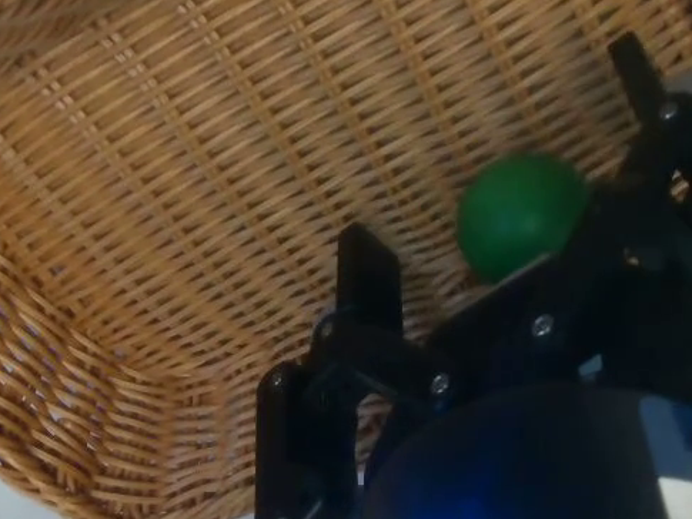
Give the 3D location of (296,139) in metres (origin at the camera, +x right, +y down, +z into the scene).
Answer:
(-0.016, -0.039, 0.282)

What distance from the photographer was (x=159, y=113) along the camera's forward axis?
0.919ft

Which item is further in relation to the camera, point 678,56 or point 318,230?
point 318,230

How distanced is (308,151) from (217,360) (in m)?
0.099

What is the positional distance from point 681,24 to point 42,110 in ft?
0.648

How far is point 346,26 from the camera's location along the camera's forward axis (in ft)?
0.849

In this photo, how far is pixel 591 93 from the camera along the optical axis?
26.1 cm

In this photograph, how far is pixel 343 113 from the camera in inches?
10.76

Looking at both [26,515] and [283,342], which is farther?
[26,515]

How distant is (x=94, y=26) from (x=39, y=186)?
62 millimetres

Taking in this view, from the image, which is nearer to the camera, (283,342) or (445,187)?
(445,187)

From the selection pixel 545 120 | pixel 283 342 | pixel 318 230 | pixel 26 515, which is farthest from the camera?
pixel 26 515

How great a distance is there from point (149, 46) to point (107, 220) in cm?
6.6

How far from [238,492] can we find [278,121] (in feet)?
0.433

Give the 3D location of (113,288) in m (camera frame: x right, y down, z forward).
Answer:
(-0.084, 0.011, 0.321)

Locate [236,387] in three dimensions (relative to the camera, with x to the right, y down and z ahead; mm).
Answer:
(-42, 49, 336)

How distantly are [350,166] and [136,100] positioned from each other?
7.0 cm

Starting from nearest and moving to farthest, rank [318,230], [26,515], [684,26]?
[684,26], [318,230], [26,515]

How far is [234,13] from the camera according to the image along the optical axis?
0.260m

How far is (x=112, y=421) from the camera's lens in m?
0.335

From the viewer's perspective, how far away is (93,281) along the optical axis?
321 millimetres

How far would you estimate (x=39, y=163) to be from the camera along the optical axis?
294 millimetres

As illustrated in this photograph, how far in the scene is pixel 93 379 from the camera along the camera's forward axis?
333 millimetres
